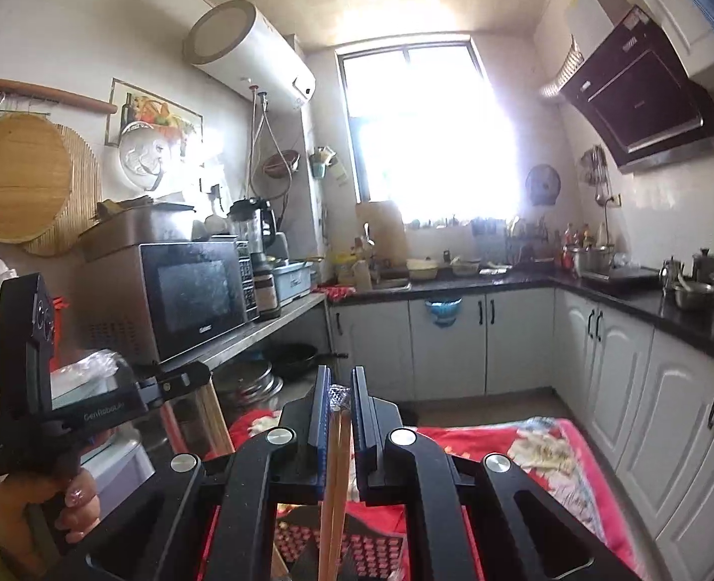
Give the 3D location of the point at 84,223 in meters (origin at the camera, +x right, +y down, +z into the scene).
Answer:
(-0.774, -0.203, 0.613)

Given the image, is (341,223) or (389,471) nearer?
(389,471)

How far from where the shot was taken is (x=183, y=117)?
1.082 meters

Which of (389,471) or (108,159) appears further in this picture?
(108,159)

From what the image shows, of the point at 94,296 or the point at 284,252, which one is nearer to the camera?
the point at 94,296

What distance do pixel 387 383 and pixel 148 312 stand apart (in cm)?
138.8

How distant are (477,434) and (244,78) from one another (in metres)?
1.728

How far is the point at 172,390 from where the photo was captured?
0.169 meters

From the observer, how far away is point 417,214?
7.003 feet

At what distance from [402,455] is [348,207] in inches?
85.04

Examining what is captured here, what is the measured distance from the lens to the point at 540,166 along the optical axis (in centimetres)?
178.3

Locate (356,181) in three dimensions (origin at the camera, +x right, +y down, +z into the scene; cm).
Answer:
(0.0, -78.5, 212.9)

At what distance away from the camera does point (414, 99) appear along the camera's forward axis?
2.043 metres

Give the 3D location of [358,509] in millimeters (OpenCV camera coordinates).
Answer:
(8, 355, 411)

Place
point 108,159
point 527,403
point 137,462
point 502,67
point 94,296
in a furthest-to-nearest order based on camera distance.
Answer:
point 502,67 > point 527,403 > point 108,159 > point 94,296 > point 137,462

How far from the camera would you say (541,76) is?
1681 mm

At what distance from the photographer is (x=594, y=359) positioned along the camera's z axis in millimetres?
1026

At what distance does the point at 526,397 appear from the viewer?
60.29 inches

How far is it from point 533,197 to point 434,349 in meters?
1.291

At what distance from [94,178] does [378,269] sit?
5.642 ft

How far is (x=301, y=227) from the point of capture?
1.896m

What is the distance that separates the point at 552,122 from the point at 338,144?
5.462ft

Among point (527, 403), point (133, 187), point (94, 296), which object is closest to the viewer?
point (94, 296)
